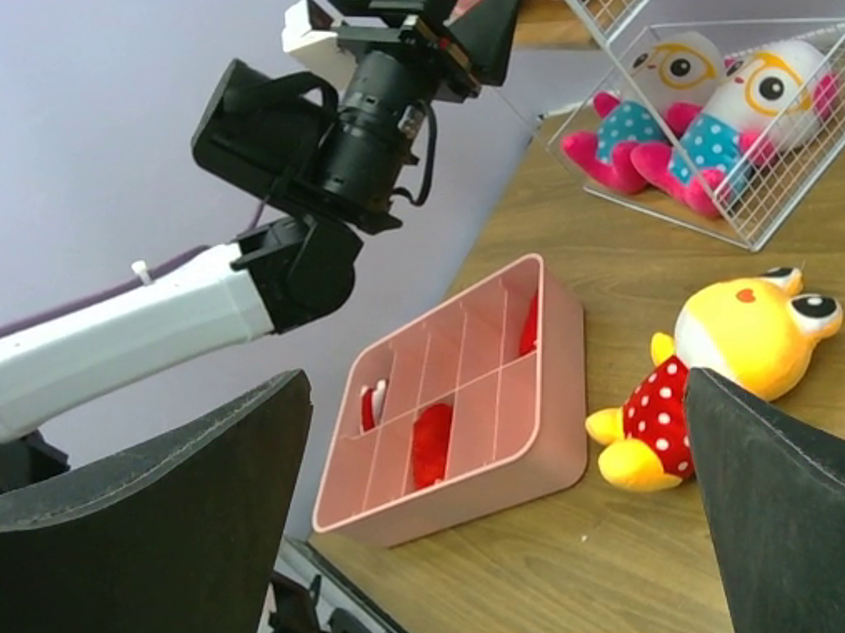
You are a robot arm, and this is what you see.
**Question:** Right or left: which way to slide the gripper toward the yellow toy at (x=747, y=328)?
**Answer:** right

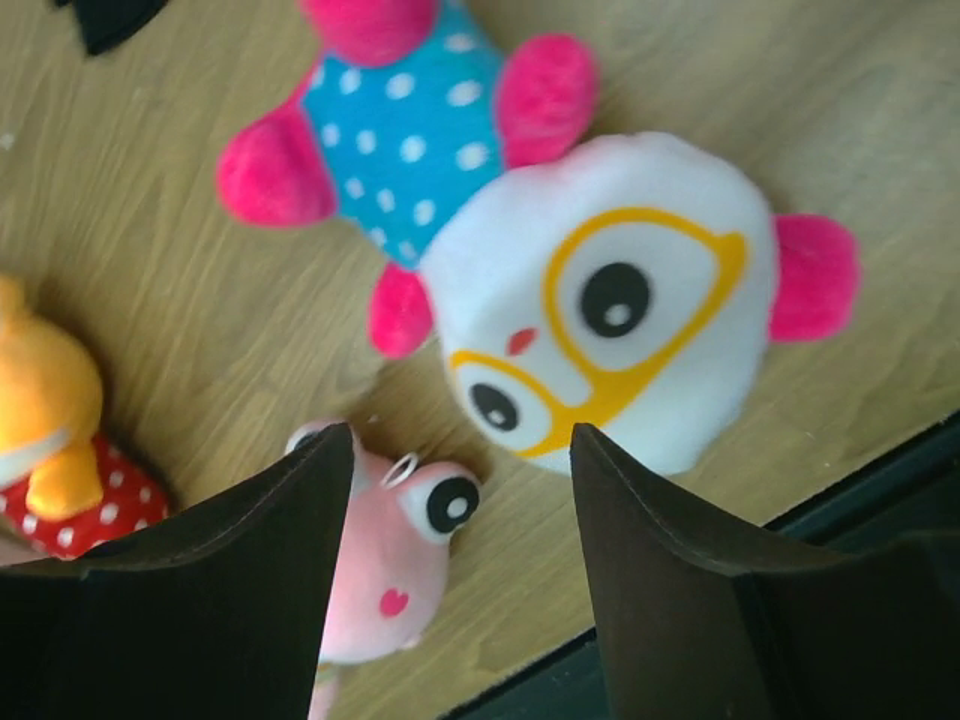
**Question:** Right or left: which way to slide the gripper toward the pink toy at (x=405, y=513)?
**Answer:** left

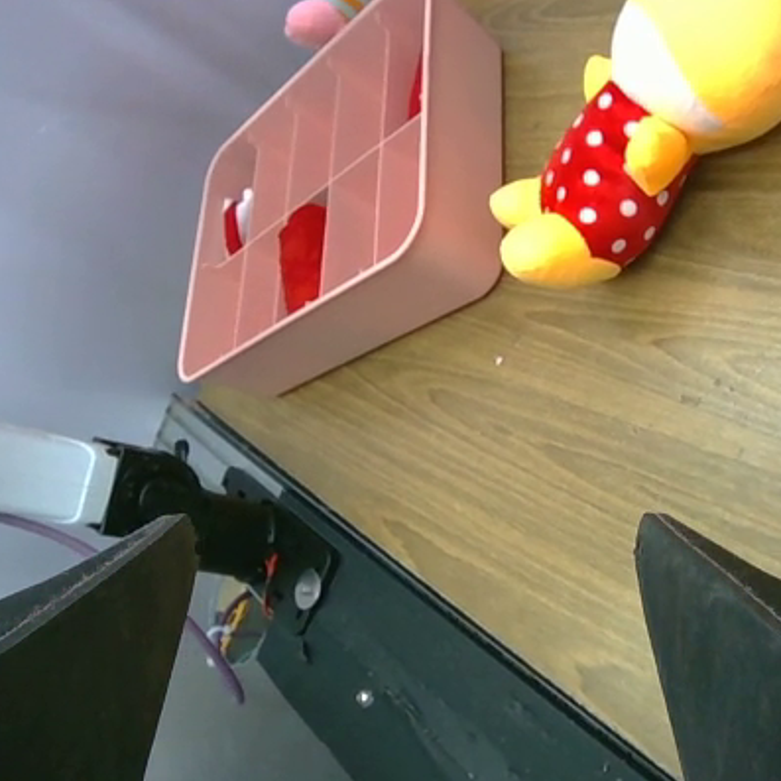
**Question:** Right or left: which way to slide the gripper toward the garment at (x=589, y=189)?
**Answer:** right

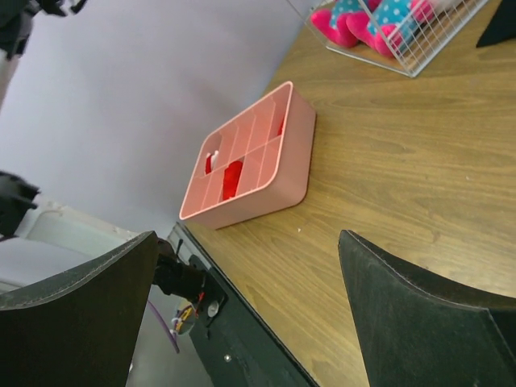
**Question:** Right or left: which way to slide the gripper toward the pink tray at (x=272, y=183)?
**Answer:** right

